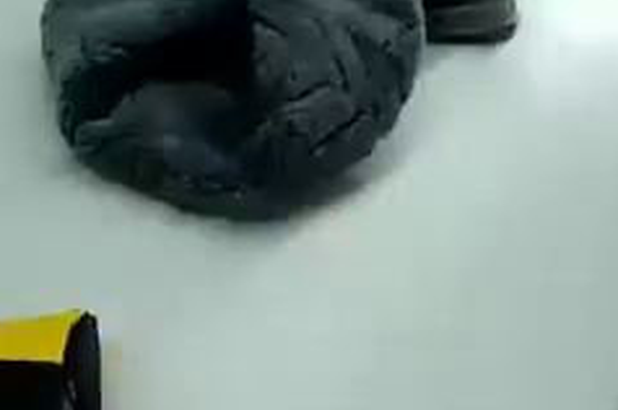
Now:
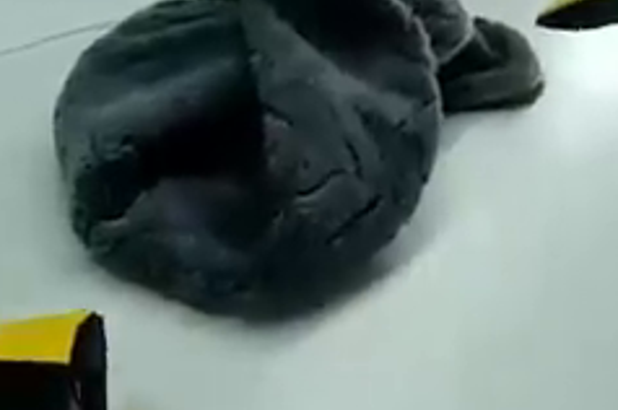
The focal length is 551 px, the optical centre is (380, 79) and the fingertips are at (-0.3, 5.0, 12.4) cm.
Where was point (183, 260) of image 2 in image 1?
[170, 164]
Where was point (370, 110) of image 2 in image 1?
[357, 28]
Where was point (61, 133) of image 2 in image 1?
[48, 37]
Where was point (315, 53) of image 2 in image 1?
out of view
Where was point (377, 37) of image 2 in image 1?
out of view
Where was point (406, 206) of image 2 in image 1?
[385, 122]
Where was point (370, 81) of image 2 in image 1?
[358, 1]
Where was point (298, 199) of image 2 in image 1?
[287, 106]
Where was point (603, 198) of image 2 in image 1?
[568, 138]
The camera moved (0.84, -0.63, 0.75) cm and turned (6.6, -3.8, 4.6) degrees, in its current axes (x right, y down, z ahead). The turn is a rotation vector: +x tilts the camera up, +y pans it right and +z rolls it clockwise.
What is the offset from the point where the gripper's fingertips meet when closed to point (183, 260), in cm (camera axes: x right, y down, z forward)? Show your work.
Same point in image 1: (170, 164)
Lens distortion: too large to triangulate
Estimated depth ≈ 15.8 cm
Right of the camera ≈ -6.2 cm
Down from the camera ≈ 5.7 cm
Offset = (right, down, depth) − fingertips = (-6.2, 5.7, 15.8) − (-0.3, 5.0, 12.4) = (-5.9, 0.7, 3.4) cm
Would the fingertips close on that exact spot? no
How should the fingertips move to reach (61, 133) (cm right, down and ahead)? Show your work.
Same point in image 1: (48, 37)
Lens distortion: large, but it has little effect on this depth
With the camera's turn undone = (48, 37) rotated by (-6.6, 3.8, -4.6) degrees = (96, 125)
Parallax in x = 96 − 61 = 35 px
Pixels from centre = 96 − 380 = -284 px
Depth = (focal length × move right − pixels from centre × move ahead) / parallax = (551 × 0.84 − (-284) × 0.75) / 35 = (462.84 − (-213)) / 35 = 675.84 / 35 = 19.3 cm
Right of the camera ≈ -12.8 cm
Down from the camera ≈ 2.2 cm
Offset = (right, down, depth) − fingertips = (-12.8, 2.2, 19.3) − (-0.3, 5.0, 12.4) = (-12.5, -2.8, 6.9) cm
Would the fingertips close on that exact spot? no
